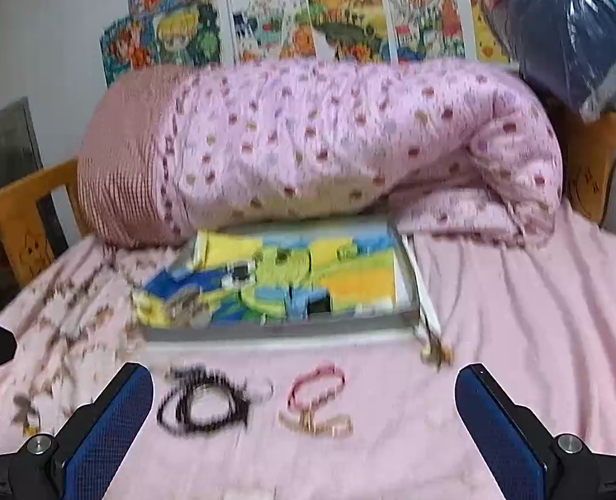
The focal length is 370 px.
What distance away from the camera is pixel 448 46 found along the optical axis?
3.551ft

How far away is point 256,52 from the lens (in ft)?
3.702

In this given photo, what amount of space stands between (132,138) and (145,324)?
15.99 inches

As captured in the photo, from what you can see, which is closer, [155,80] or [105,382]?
[105,382]

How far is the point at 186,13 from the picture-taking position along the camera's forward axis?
1.057 metres

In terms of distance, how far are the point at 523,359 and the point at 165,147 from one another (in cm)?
63.3

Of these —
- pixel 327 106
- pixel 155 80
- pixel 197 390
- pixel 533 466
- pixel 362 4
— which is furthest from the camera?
pixel 362 4

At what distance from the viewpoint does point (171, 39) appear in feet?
3.609

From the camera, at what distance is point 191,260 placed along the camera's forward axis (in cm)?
59.1

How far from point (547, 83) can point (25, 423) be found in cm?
87.8

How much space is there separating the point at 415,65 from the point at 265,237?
0.433 m

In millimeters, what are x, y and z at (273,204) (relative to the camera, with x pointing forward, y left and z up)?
(577, 56, 73)

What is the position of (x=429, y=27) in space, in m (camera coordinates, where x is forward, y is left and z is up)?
(1.058, -0.427, 0.786)

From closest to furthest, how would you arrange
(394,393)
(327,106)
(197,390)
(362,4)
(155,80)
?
(394,393), (197,390), (327,106), (155,80), (362,4)

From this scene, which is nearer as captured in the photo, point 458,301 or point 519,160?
point 458,301

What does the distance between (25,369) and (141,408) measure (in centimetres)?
45.6

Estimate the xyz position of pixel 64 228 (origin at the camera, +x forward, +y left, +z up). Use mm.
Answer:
(1461, 1166, 115)

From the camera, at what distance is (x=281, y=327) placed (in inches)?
15.54

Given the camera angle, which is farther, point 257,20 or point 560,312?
point 257,20

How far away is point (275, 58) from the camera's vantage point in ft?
3.730

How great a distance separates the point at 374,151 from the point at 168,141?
372 mm

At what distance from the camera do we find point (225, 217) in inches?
23.67

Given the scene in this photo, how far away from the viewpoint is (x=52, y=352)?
41.1 cm
